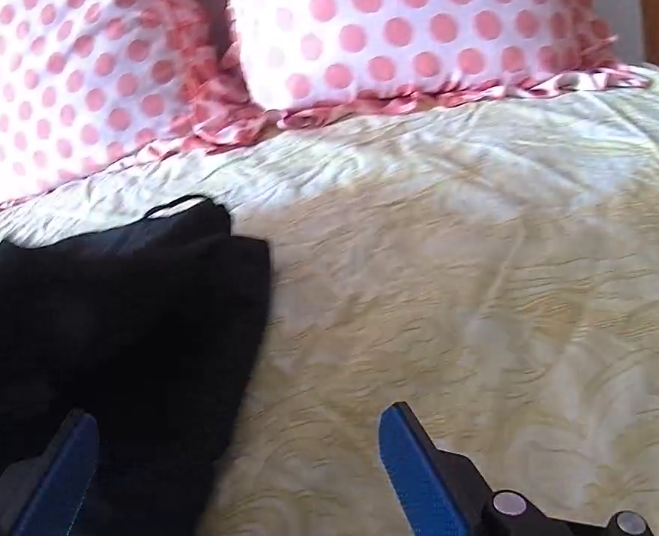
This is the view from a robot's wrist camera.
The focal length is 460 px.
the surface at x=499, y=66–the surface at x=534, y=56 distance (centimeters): 4.2
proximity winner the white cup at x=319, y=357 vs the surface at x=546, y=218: No white cup in this image.
